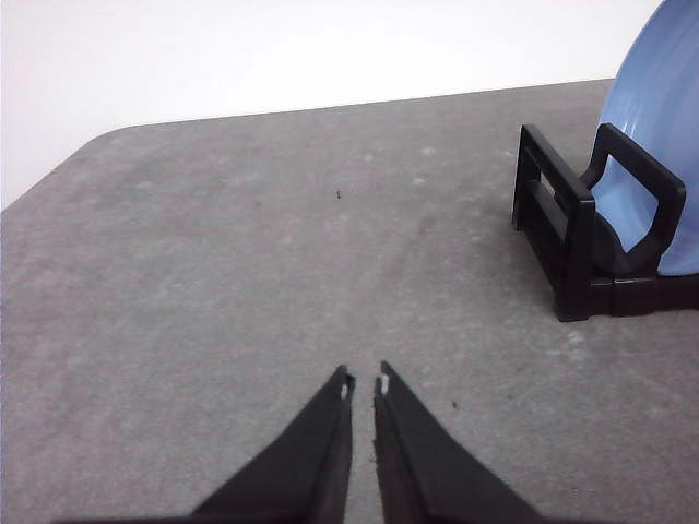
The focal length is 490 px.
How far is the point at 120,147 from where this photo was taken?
0.654 m

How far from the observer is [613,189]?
352mm

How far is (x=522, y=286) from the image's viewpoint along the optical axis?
32.9 centimetres

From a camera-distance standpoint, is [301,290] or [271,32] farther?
[271,32]

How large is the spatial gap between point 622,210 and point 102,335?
0.359 metres

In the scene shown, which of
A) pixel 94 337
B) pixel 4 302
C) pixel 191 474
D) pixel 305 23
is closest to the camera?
pixel 191 474

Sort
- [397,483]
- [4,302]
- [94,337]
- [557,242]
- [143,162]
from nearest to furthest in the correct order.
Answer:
1. [397,483]
2. [557,242]
3. [94,337]
4. [4,302]
5. [143,162]

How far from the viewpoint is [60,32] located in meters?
0.651

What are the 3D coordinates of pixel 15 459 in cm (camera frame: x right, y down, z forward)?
(-17.7, 10.1, 25.2)

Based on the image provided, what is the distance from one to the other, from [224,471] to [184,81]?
1.960 ft

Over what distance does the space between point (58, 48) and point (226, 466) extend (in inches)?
26.16

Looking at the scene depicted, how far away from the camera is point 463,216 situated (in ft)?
1.356

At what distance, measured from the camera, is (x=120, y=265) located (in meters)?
0.402

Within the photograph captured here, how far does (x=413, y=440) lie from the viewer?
8.8cm

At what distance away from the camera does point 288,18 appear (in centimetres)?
64.6

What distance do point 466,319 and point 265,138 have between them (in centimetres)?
41.9

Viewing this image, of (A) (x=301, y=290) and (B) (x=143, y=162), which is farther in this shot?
(B) (x=143, y=162)

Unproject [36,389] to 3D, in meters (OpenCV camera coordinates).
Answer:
(-0.193, 0.076, 0.293)

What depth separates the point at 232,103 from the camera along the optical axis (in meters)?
0.703

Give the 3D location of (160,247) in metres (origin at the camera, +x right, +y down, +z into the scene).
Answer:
(-0.172, -0.012, 0.420)

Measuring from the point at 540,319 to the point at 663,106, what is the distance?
185mm

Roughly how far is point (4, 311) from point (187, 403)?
192 millimetres

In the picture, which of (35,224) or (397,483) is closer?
(397,483)
